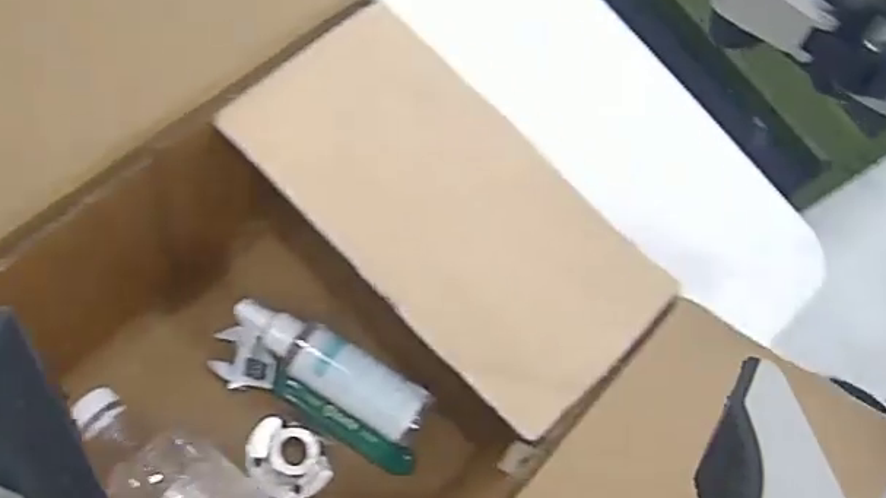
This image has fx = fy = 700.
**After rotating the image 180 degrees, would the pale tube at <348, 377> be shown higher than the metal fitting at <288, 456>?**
no

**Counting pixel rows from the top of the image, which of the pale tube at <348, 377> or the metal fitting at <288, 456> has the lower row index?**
the pale tube

